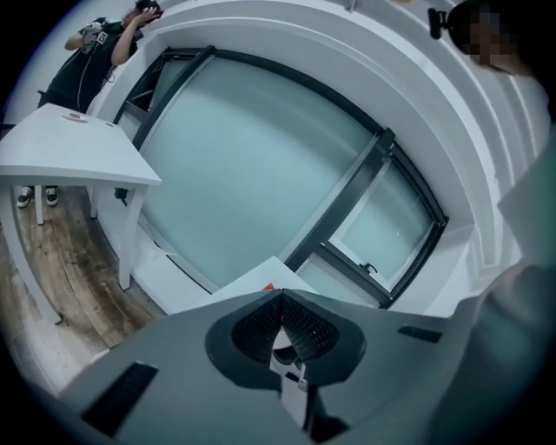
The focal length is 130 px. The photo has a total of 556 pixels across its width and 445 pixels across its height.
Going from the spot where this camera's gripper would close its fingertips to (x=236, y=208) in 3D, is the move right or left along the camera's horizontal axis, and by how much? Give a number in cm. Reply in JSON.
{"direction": "left", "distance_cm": 27.6}

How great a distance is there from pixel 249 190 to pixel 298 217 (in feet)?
1.114

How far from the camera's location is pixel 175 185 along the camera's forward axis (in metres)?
0.804

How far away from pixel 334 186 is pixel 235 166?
61.6 centimetres

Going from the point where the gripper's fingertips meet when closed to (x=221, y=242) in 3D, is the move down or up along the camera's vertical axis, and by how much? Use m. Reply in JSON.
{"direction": "down", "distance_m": 0.076}

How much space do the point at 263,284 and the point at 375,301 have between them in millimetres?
1074

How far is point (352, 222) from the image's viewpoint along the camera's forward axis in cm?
76.9

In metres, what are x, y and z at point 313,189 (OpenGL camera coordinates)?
(0.203, 0.204, -0.753)

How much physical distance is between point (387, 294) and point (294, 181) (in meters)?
1.092

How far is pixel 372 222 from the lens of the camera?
29.87 inches

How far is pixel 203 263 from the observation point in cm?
89.9

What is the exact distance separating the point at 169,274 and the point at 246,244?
625 millimetres

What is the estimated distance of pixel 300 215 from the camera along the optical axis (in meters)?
0.782

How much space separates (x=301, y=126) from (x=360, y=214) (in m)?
0.662

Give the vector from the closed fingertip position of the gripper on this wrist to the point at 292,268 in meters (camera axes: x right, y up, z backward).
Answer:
(0.070, -0.216, -0.633)

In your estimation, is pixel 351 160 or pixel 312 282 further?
pixel 312 282

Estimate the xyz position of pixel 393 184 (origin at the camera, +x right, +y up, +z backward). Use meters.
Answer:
(0.771, 0.261, -0.703)

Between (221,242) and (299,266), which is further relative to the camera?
(221,242)

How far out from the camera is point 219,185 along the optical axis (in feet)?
2.576

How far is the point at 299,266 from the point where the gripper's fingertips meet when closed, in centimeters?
66.6

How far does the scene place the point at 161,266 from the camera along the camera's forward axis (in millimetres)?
739

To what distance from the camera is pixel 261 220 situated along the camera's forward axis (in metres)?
0.803

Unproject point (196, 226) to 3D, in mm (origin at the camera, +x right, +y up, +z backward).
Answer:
(-587, -23, -846)

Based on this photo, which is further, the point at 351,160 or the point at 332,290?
the point at 332,290

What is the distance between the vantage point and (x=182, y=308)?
0.619 m
